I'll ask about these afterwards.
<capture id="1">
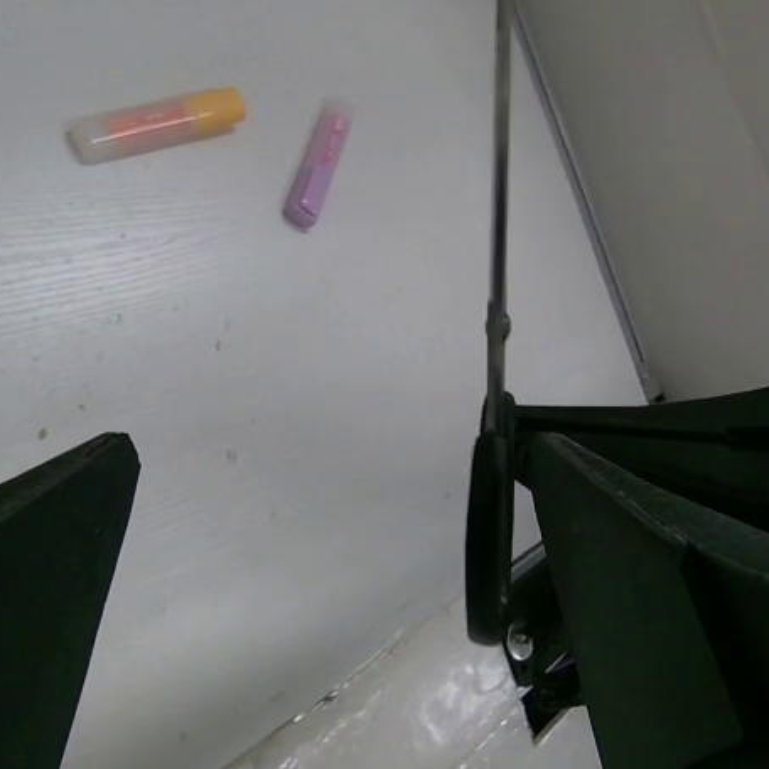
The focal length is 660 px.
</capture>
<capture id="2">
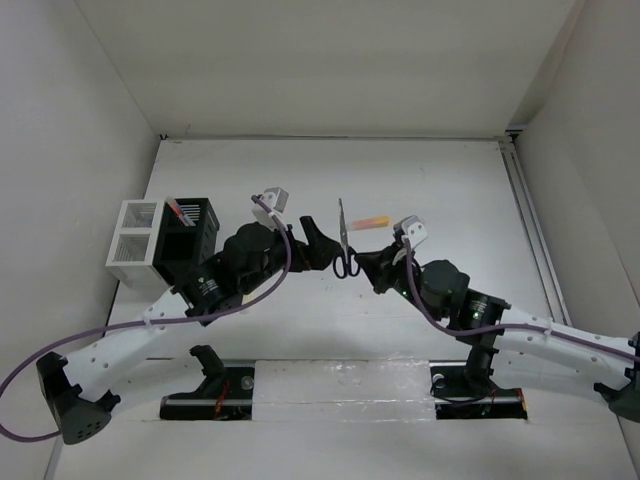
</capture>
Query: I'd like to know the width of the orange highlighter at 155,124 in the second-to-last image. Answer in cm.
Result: 2.8 cm
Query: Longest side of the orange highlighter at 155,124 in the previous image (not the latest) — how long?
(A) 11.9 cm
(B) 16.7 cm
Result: (A)
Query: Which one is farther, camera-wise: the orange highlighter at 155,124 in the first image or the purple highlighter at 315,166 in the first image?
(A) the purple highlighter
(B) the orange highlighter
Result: (A)
